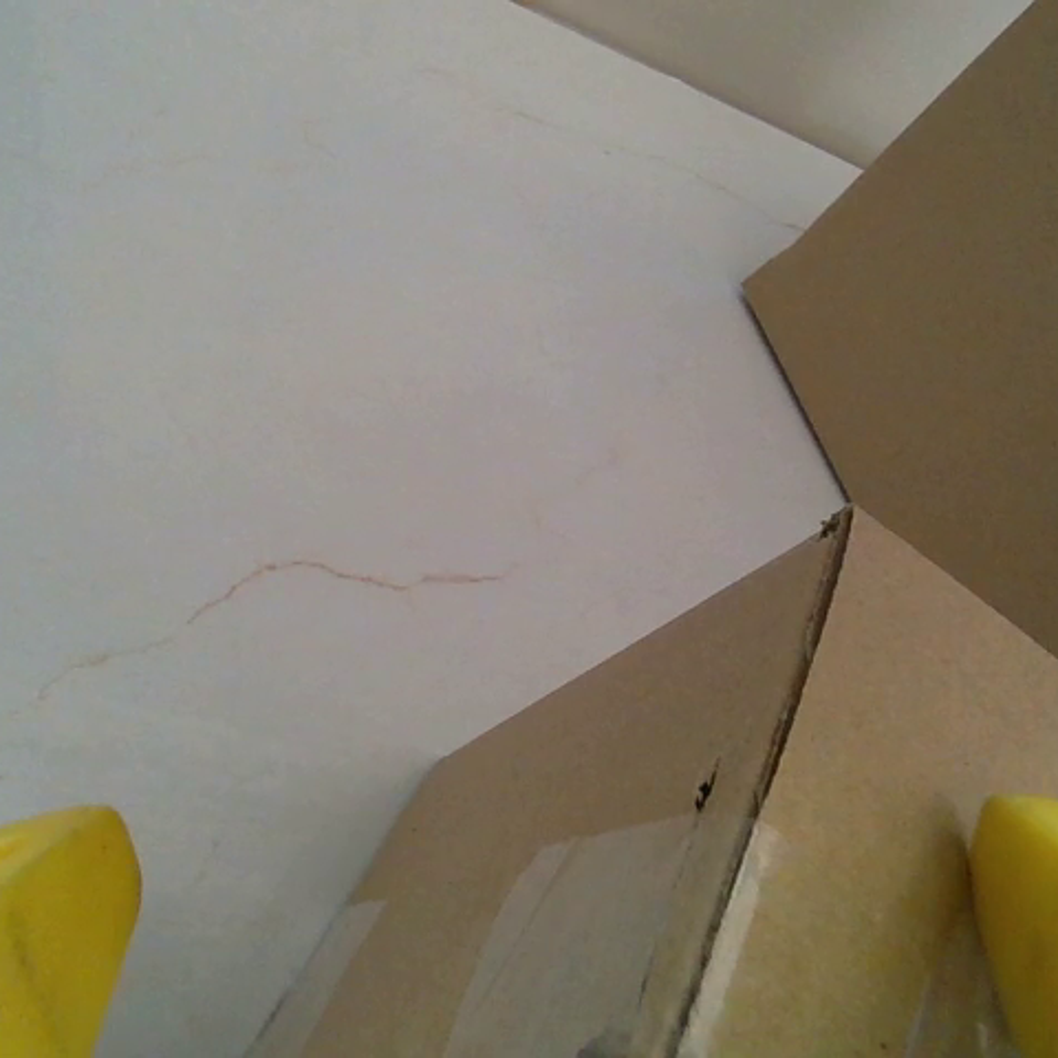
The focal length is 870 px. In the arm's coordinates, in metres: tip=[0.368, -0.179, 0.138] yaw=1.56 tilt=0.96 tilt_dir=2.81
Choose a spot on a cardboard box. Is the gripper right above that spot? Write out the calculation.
Cardboard box: pixel (695, 858)
Where the gripper would land: (316, 895)
Gap right in the picture ≈ 0.008 m
Gap up in the picture ≈ -0.002 m
Picture right, in the arm's axes = (cos(yaw), sin(yaw)) = (cos(1.56), sin(1.56)) = (0.011, 1.000)
Picture up, in the arm's axes = (-sin(yaw), cos(yaw)) = (-1.000, 0.011)
Move = gap right * picture right + gap up * picture up = 0.008 * (0.011, 1.000) + (-0.002) * (-1.000, 0.011) = (0.002, 0.008) m
New position = tip + move = (0.368, -0.179) + (0.002, 0.008) = (0.370, -0.171) m
Distance to move = sqrt(0.002^2 + 0.008^2) = 0.008 m
Lined up (within 0.02 m)? 0.008 < 0.02, so yes
